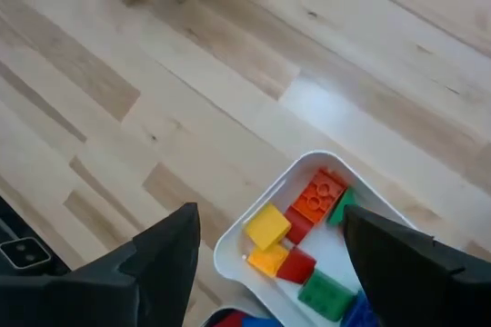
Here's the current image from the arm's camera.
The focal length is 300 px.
> how far r the fingers from the green block at (324,294)
22 centimetres
